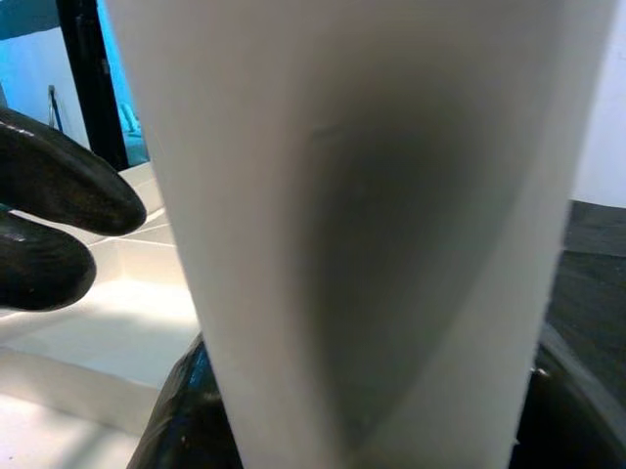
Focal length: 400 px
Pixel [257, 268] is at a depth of 0.05 meters.
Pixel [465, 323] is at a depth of 0.05 meters.
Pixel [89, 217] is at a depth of 0.11 meters.
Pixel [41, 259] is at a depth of 0.08 meters.
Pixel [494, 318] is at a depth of 0.05 meters.
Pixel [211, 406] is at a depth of 0.06 meters.
